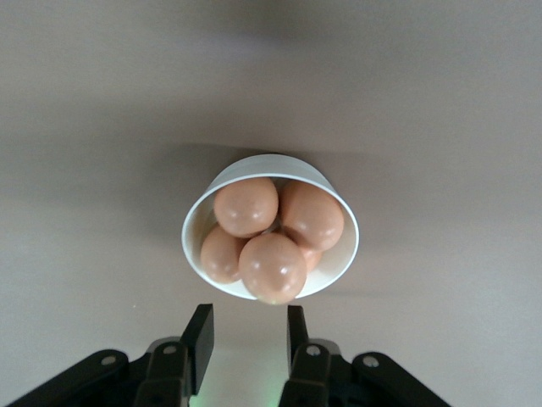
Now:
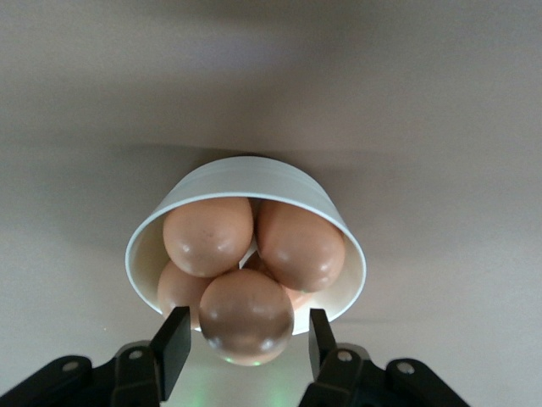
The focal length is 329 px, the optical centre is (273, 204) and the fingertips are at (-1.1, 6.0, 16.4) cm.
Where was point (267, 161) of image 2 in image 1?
[287, 157]
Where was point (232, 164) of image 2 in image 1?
[261, 158]
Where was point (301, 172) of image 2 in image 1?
[311, 166]
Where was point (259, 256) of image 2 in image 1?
[281, 226]
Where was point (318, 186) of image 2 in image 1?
[324, 178]
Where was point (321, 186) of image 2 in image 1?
[326, 178]
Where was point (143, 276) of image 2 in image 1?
[192, 245]
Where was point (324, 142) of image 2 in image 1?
[329, 145]
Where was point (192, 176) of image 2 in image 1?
[232, 167]
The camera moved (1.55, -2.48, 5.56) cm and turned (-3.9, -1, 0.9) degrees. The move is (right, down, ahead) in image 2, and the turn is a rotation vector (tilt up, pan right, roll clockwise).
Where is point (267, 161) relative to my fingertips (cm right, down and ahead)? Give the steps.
In image 1: (287, 157)
Lens distortion: small
With the camera's turn undone = (287, 157) rotated by (3.9, 1, -0.9) degrees = (292, 134)
Parallax in y = 134 − 161 = -27 px
Pixels from centre = 134 − 204 = -70 px
Depth = (focal length × move down − pixels from centre × move ahead) / parallax = (329 × (-2.48) − (-70) × 5.56) / (-27) = (-815.92 − (-389.2)) / (-27) = -426.72 / (-27) = 15.8 cm
Right of the camera = (x − centre x) × depth / focal length = (267 − 273) × 15.8 / 329 = -0.3 cm
Down from the camera = (y − centre y) × depth / focal length = (161 − 204) × 15.8 / 329 = -2.1 cm
Offset = (right, down, depth) − fingertips = (-0.3, -2.1, 15.8) − (-1.1, 6.0, 16.4) = (0.8, -8.1, -0.6) cm
Is that point where the fingertips would close? no
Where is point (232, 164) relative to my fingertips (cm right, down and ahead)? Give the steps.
In image 1: (261, 158)
Lens distortion: small
With the camera's turn undone = (261, 158) rotated by (3.9, 1, -0.9) degrees = (266, 135)
Parallax in x = 266 − 232 = 34 px
Pixels from centre = 266 − 273 = -7 px
Depth = (focal length × move right − pixels from centre × move ahead) / parallax = (329 × 1.55 − (-7) × 5.56) / 34 = (509.95 − (-38.92)) / 34 = 548.87 / 34 = 16.1 cm
Right of the camera = (x − centre x) × depth / focal length = (232 − 273) × 16.1 / 329 = -2.0 cm
Down from the camera = (y − centre y) × depth / focal length = (164 − 204) × 16.1 / 329 = -2.0 cm
Offset = (right, down, depth) − fingertips = (-2.0, -2.0, 16.1) − (-1.1, 6.0, 16.4) = (-0.9, -8.0, -0.3) cm
Is that point where the fingertips would close? no
